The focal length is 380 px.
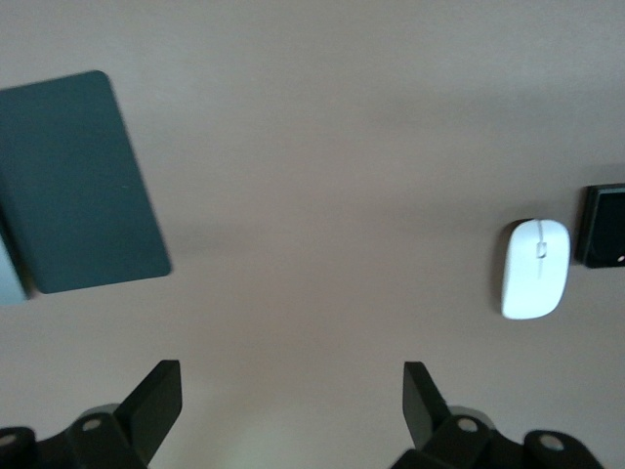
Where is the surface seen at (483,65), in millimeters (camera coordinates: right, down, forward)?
(148, -152, 330)

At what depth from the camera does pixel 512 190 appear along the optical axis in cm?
36.9

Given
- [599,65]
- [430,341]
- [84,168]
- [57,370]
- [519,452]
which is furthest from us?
[57,370]

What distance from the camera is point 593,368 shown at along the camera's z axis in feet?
1.453

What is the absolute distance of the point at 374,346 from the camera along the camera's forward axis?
0.438m

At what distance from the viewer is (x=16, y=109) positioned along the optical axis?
351mm

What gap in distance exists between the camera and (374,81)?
0.337 metres

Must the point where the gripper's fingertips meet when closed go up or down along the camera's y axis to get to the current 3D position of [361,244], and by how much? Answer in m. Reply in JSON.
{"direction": "up", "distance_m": 0.056}

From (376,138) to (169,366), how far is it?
0.914 ft

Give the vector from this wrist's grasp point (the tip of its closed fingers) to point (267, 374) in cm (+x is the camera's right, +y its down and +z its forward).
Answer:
(-4.8, 10.2, 29.2)

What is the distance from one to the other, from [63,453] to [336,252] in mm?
314

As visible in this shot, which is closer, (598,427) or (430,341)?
(430,341)

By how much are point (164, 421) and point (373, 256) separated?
0.290 meters

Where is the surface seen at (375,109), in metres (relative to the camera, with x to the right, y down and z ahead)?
(0.055, -0.118, 0.345)

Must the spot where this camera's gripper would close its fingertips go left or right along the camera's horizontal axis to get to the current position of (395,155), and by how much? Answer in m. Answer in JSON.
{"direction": "right", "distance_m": 0.086}

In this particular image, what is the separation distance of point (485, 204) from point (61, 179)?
0.423 meters

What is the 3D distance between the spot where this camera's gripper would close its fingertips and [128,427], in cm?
6.9

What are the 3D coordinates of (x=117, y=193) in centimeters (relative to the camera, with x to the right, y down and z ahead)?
(-19.9, -4.5, 37.8)

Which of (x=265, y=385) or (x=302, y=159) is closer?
(x=302, y=159)

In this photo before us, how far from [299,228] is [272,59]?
0.522 feet

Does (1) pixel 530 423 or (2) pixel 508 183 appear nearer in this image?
(2) pixel 508 183

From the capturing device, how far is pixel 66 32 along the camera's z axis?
0.328m

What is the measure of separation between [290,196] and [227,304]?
0.144m

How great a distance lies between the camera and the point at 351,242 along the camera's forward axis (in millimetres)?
392

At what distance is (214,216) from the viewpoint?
385 millimetres

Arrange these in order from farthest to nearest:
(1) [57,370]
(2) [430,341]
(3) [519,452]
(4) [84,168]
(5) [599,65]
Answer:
(1) [57,370]
(2) [430,341]
(4) [84,168]
(5) [599,65]
(3) [519,452]

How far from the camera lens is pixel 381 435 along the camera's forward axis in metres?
0.487
